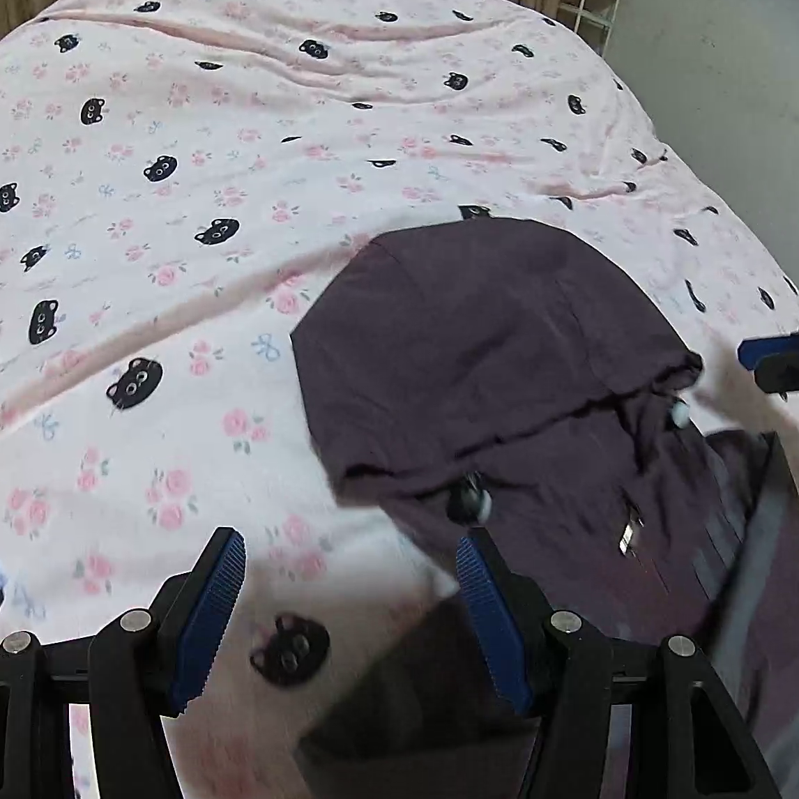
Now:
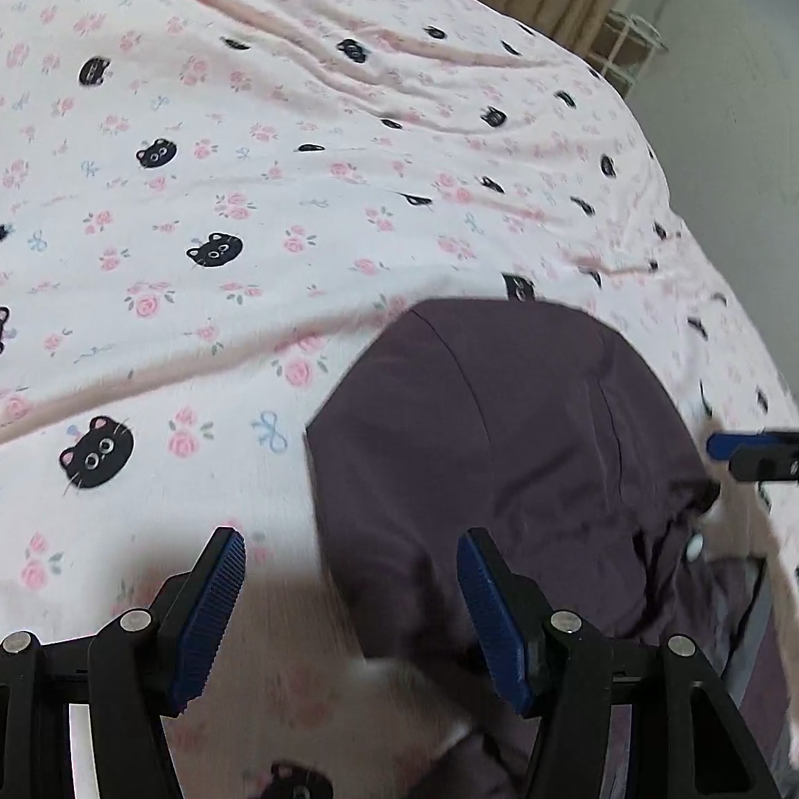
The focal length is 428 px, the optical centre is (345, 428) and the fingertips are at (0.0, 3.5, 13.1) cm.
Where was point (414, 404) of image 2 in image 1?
[369, 302]
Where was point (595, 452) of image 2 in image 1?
[549, 329]
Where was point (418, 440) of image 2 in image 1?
[374, 327]
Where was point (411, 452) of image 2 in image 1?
[369, 337]
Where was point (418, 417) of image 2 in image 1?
[373, 311]
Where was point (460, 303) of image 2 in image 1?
[415, 230]
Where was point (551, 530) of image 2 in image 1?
[514, 398]
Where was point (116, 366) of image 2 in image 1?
[145, 316]
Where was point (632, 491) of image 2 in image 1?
[601, 364]
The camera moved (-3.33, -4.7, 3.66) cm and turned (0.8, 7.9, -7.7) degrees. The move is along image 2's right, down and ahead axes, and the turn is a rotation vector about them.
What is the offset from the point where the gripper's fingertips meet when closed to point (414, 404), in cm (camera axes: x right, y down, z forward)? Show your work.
Match in image 1: (369, 302)
Lens distortion: small
With the camera's turn undone = (369, 302) rotated by (-0.8, -7.9, 7.7) degrees = (326, 309)
Disparity in y = 309 - 404 = -95 px
Pixels from centre = 309 - 428 = -119 px
Depth = (focal length * move down - pixels from centre * move ahead) / disparity = (428 * (-4.7) - (-119) * 3.66) / (-95) = (-2011.6 - (-435.54)) / (-95) = -1576.06 / (-95) = 16.6 cm
Right of the camera = (x - centre x) * depth / focal length = (414 - 345) * 16.6 / 428 = 2.7 cm
Down from the camera = (y - centre y) * depth / focal length = (404 - 428) * 16.6 / 428 = -0.9 cm
Offset = (right, down, depth) - fingertips = (2.7, -0.9, 16.6) - (0.0, 3.5, 13.1) = (2.7, -4.4, 3.5) cm
Between the fingers? no
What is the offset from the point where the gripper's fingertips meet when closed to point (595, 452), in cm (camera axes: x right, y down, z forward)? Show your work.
Match in image 1: (549, 329)
Lens distortion: too large to triangulate
Depth by eye: about 17.3 cm
Right of the camera: about 11.5 cm
Down from the camera: about 1.1 cm
Offset = (right, down, depth) - fingertips = (11.5, 1.1, 17.3) - (0.0, 3.5, 13.1) = (11.5, -2.4, 4.2) cm
Between the fingers? no
